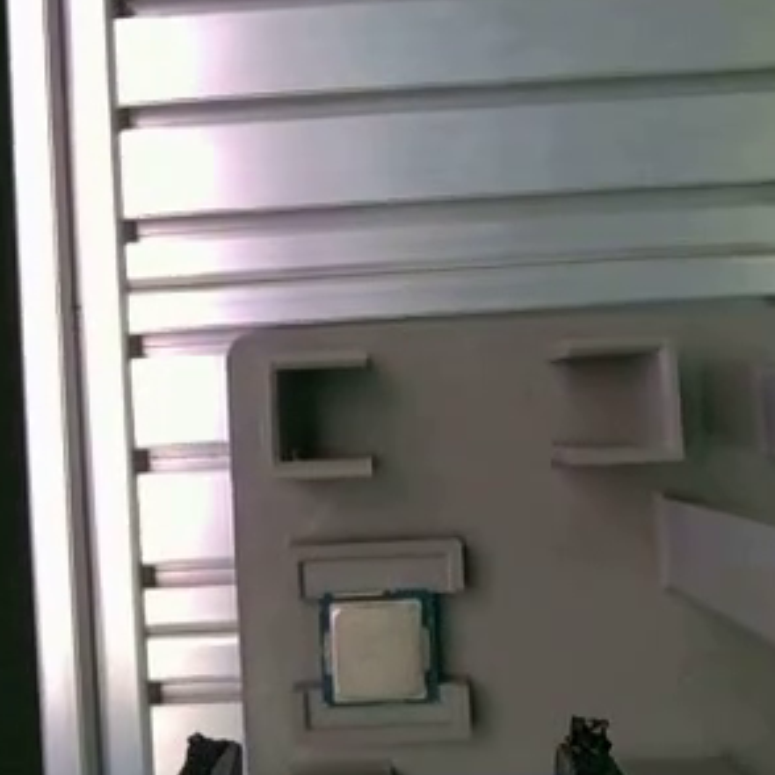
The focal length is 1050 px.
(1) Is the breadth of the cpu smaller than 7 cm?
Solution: yep
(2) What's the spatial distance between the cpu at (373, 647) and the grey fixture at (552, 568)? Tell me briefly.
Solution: 6.6 cm or so.
